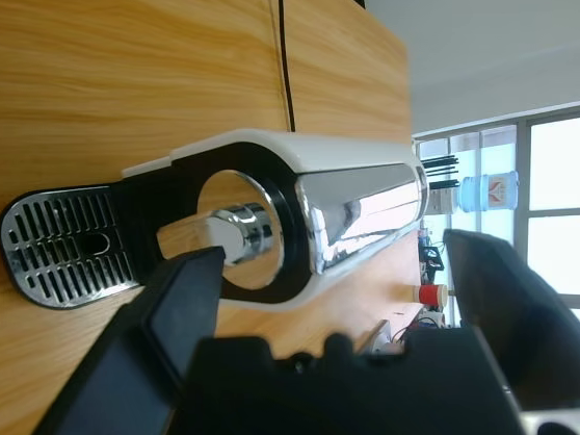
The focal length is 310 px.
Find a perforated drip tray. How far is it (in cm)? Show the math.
Position in the image: (66, 256)
Edge pixels: (46, 191), (81, 305)
Size in the image = sqrt((81 - 46)^2 + (305 - 191)^2) = 119 px
Physical size ≈ 8.2 cm
Distance from the camera = focal length * physical size / size in the image = 310 * 8.2 / 119 = 21.4 cm
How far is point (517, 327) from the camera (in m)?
0.08
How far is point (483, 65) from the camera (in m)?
1.80
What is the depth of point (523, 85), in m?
1.74
